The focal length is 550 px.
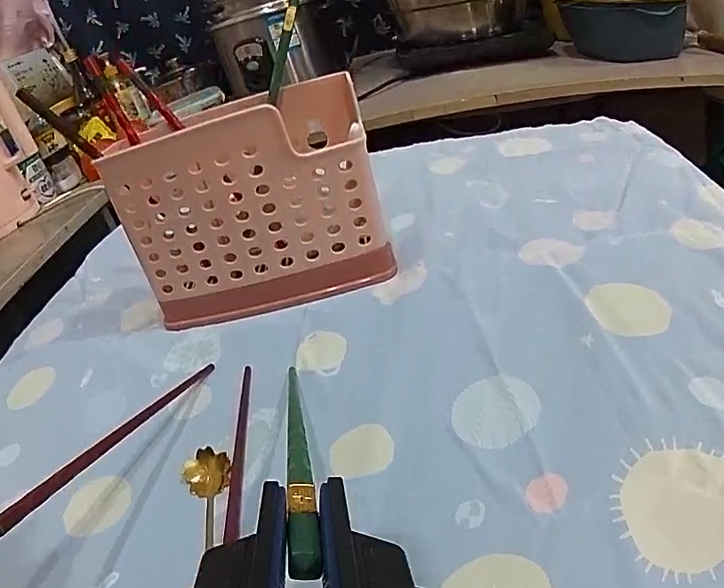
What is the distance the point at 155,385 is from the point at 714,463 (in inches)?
13.47

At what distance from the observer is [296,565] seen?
0.104m

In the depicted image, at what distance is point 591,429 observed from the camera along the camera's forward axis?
24.3 cm

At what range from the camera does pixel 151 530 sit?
25.2 cm

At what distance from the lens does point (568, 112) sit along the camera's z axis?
74.8 cm

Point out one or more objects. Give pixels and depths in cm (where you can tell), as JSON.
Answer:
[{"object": "green chopstick", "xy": [299, 423]}, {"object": "holder", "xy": [253, 223], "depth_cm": 37.5}]

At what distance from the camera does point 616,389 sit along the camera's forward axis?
259mm

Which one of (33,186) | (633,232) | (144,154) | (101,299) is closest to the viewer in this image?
(144,154)

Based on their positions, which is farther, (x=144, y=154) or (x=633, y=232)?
(x=633, y=232)

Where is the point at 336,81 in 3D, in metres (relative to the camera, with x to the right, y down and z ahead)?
(-0.016, -0.157, 0.385)

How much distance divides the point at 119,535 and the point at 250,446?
88mm

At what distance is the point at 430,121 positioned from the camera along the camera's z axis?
0.740m

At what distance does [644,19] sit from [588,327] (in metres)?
0.666

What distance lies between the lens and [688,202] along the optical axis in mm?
403

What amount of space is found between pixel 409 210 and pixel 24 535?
0.399 meters

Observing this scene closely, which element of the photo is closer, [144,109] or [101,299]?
[101,299]

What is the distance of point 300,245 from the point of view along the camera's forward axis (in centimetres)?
38.7

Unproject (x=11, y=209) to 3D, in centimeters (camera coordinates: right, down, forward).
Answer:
(-55.6, -15.3, 75.4)
